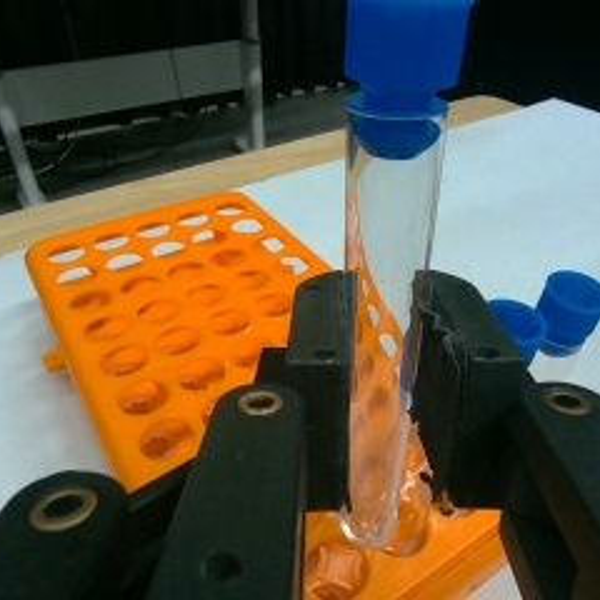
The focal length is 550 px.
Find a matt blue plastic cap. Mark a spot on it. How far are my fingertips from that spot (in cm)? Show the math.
Where the fingertips would meet: pixel (376, 336), depth ≈ 11.4 cm
Matt blue plastic cap: pixel (573, 298), depth ≈ 13.7 cm
Forward = object depth - fingertip depth = 13.7 - 11.4 = 2.3 cm
Right of the fingertips ≈ 5.2 cm
Down from the fingertips ≈ -0.8 cm
Distance = √(forward² + right² + down²) = √(2.3² + 5.2² + (-0.8)²) = 5.7 cm
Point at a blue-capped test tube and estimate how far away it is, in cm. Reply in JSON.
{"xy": [406, 38], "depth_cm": 5.8}
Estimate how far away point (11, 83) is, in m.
1.442
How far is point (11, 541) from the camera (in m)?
0.053
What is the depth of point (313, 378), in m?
0.078
